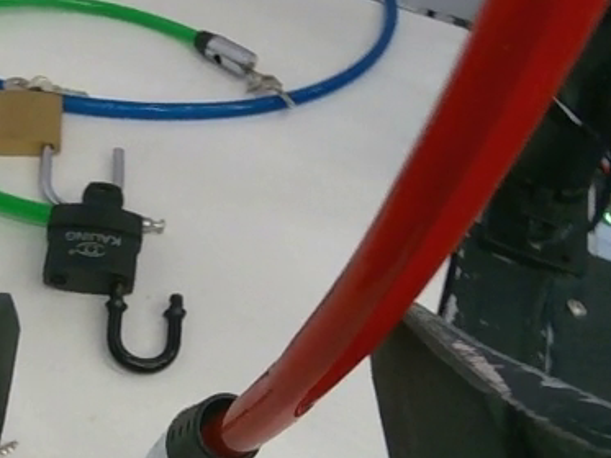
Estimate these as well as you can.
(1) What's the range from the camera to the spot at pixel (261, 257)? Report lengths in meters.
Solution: 0.453 meters.
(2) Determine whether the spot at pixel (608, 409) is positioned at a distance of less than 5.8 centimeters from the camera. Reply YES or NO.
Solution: NO.
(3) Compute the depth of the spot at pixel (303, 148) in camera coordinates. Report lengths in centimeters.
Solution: 54.2 centimeters.
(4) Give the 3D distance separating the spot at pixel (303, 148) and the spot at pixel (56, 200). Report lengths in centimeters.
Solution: 19.3 centimeters.
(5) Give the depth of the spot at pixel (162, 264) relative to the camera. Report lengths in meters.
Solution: 0.430 meters.
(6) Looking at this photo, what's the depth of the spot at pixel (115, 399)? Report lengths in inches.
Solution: 14.2 inches.
